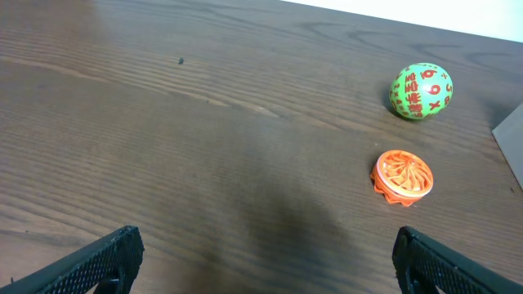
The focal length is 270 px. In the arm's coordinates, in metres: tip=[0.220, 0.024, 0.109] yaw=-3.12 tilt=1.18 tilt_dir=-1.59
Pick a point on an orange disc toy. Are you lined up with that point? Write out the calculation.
Orange disc toy: at (402, 176)
Where the gripper would land if lowered vertically: below the picture
Error right in the picture ≈ 0.137 m
Error up in the picture ≈ 0.103 m
Picture right, in the arm's axes = (cos(yaw), sin(yaw)) = (cos(-3.12), sin(-3.12)) = (-1.000, -0.022)
Picture up, in the arm's axes = (-sin(yaw), cos(yaw)) = (0.022, -1.000)
Move = error right · picture right + error up · picture up = 0.137 · (-1.000, -0.022) + 0.103 · (0.022, -1.000) = (-0.135, -0.106) m
Target = tip + move = (0.220, 0.024) + (-0.135, -0.106) = (0.085, -0.082) m
Distance to move = √((-0.135)² + (-0.106)²) = 0.172 m
Lined up (within 0.02 m)? 0.172 ≥ 0.02, so no
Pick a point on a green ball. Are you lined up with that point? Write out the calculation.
Green ball: at (420, 93)
Where the gripper would land if lowered vertically: below the picture
Error right in the picture ≈ 0.179 m
Error up in the picture ≈ 0.201 m
Picture right, in the arm's axes = (cos(yaw), sin(yaw)) = (cos(-3.12), sin(-3.12)) = (-1.000, -0.022)
Picture up, in the arm's axes = (-sin(yaw), cos(yaw)) = (0.022, -1.000)
Move = error right · picture right + error up · picture up = 0.179 · (-1.000, -0.022) + 0.201 · (0.022, -1.000) = (-0.175, -0.205) m
Target = tip + move = (0.220, 0.024) + (-0.175, -0.205) = (0.045, -0.181) m
Distance to move = √((-0.175)² + (-0.205)²) = 0.270 m
Lined up (within 0.02 m)? 0.270 ≥ 0.02, so no
